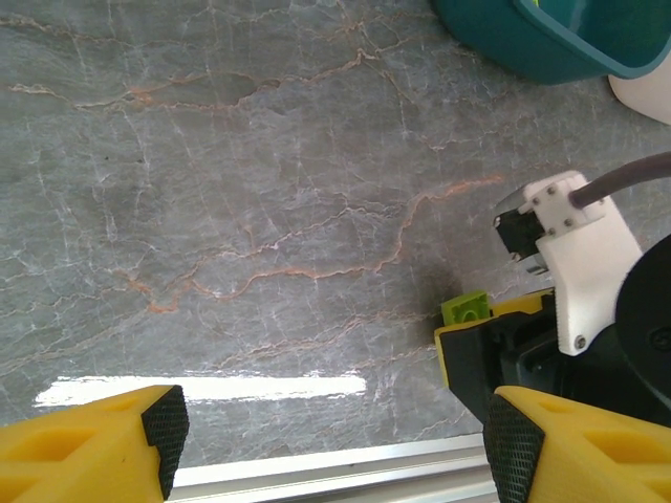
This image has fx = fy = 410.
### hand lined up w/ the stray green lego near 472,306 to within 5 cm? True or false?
false

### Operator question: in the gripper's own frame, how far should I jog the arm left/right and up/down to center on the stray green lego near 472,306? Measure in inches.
Move 3.5 in right and 3.0 in down.

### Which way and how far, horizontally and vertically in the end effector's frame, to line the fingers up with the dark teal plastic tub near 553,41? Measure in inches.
Shift 4.6 in right and 3.1 in up.

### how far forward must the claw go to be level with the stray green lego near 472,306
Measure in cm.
The stray green lego near 472,306 is 15.9 cm ahead.

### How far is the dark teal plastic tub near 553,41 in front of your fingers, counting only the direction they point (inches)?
Around 7.2 in forward.

